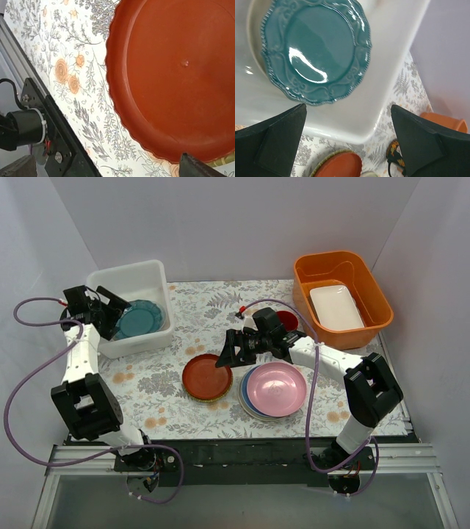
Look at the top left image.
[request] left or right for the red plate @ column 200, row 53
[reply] right
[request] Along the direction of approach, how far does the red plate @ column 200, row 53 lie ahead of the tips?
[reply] 4.4 inches
